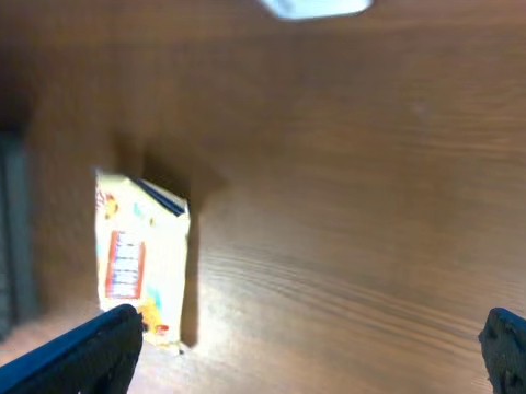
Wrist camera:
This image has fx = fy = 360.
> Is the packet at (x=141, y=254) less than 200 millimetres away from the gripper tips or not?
no
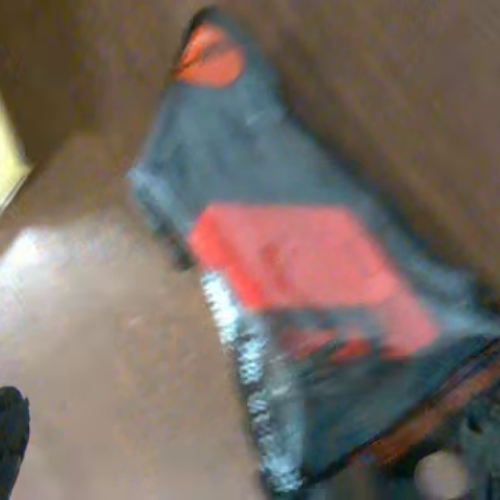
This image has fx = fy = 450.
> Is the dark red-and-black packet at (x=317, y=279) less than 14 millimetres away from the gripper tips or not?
no
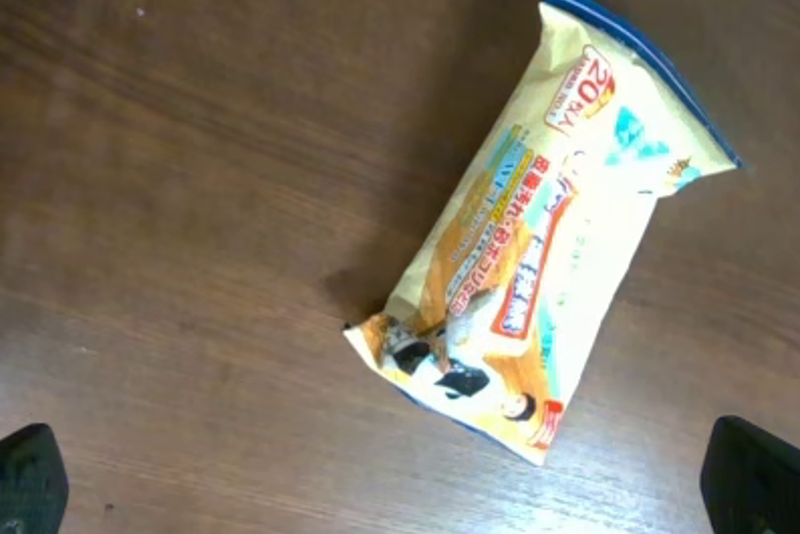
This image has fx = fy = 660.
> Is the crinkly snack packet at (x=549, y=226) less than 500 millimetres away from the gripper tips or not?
yes
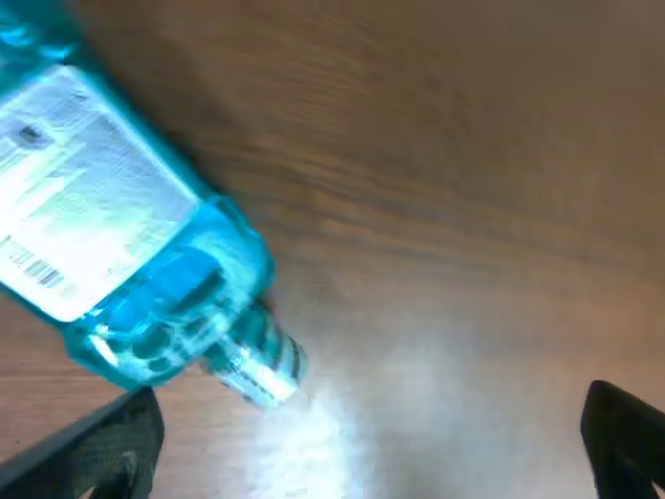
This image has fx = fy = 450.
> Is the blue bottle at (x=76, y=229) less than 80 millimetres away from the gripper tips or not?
no
